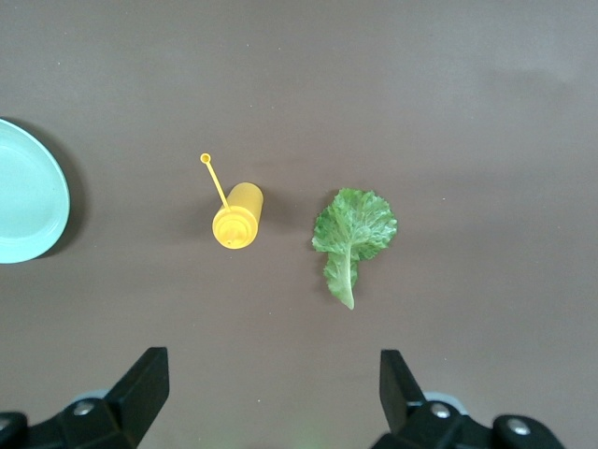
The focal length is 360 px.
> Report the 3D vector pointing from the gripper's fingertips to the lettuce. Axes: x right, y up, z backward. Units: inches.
(3.6, 2.4, -13.7)
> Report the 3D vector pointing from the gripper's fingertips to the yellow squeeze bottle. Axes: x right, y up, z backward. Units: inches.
(-2.2, 2.4, -7.9)
